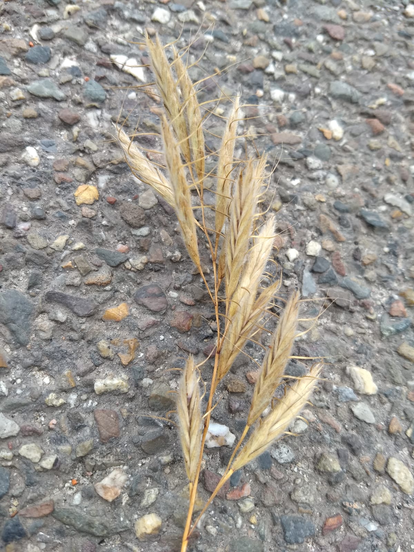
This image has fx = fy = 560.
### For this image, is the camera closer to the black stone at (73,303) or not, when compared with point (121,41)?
Yes

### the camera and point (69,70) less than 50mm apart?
No

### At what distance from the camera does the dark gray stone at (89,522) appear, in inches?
2.9in

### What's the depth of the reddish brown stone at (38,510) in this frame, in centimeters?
7.4cm

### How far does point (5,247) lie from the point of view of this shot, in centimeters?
8.5cm

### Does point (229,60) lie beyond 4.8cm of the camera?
Yes

